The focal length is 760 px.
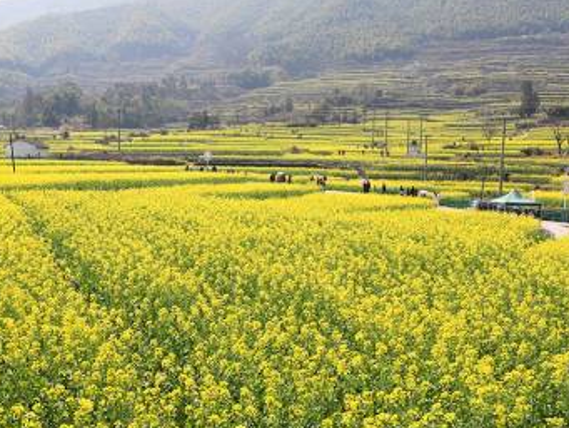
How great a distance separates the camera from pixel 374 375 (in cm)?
1353

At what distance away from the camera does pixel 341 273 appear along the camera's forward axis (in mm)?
21226

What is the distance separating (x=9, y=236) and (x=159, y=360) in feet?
45.1

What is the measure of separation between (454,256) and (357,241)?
3.70m

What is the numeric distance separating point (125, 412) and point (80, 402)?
807 mm

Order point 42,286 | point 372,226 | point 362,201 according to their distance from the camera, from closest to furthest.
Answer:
point 42,286, point 372,226, point 362,201

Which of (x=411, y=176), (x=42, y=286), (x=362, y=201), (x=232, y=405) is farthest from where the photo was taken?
(x=411, y=176)

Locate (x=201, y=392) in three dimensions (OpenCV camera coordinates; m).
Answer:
(-1.21, 2.58, 10.87)

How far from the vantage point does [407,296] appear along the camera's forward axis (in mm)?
18826

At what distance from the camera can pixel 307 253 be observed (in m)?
25.0

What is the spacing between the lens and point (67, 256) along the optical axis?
23771 millimetres

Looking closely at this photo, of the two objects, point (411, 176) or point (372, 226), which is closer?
point (372, 226)

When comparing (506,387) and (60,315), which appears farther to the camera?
(60,315)

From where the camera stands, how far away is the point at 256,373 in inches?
475

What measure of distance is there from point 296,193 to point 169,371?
1512 inches

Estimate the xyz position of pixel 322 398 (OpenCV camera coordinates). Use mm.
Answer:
(565, 2761, 11368)

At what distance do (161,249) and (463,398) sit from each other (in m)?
15.0

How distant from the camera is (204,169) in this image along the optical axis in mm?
67906

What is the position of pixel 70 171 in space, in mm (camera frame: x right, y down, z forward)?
(-17349, -3462, 60284)

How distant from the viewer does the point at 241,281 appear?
20.1 meters

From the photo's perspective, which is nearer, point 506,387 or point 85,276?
point 506,387

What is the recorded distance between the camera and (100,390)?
1108 cm

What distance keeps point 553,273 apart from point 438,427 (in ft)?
43.8
